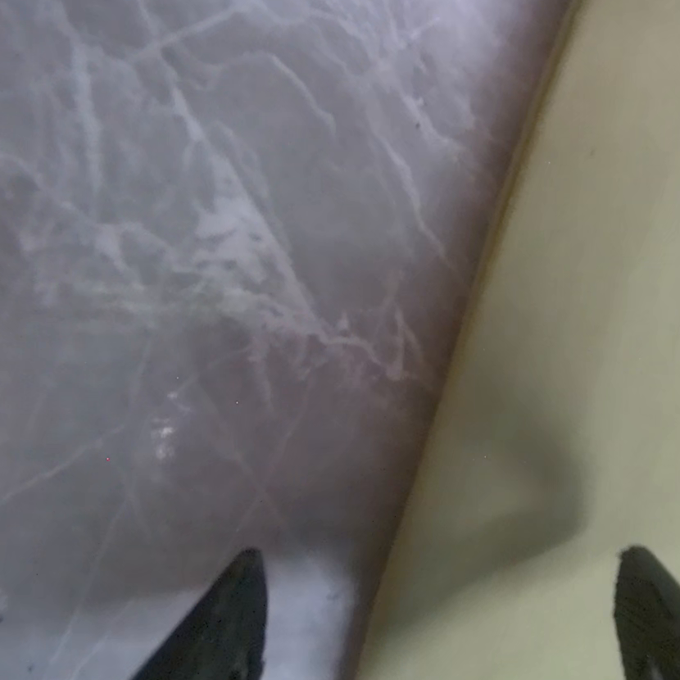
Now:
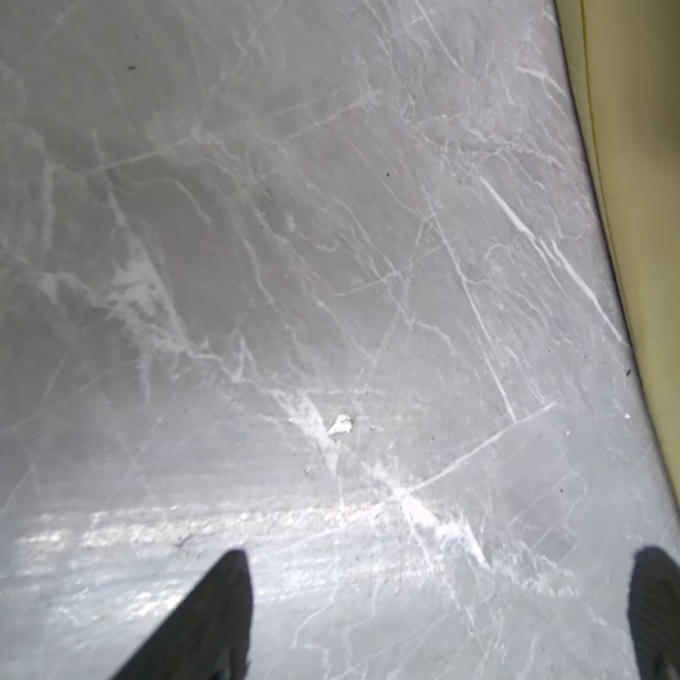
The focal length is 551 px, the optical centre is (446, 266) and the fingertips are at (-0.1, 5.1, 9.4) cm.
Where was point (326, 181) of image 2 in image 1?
[527, 31]
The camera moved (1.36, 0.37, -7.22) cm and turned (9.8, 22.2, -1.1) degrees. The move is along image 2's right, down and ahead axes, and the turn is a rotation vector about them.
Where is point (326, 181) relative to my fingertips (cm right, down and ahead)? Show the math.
Match in image 1: (527, 31)
Lens distortion: small
With the camera's turn undone = (527, 31) rotated by (-9.8, -22.2, 1.1) degrees = (315, 133)
Parallax in y = 133 - 181 = -48 px
Pixels from centre = 133 - 266 = -133 px
Depth = (focal length * move down - pixels from centre * move ahead) / parallax = (551 * 0.37 - (-133) * (-7.22)) / (-48) = (203.87 - 960.26) / (-48) = -756.39 / (-48) = 15.8 cm
Right of the camera = (x - centre x) * depth / focal length = (326 - 446) * 15.8 / 551 = -3.4 cm
Down from the camera = (y - centre y) * depth / focal length = (181 - 266) * 15.8 / 551 = -2.4 cm
From the fingertips = (right, down, depth) - fingertips = (-3.4, -2.4, 15.8) - (-0.1, 5.1, 9.4) = (-3.3, -7.5, 6.4) cm
Is that point where the fingertips would close? no
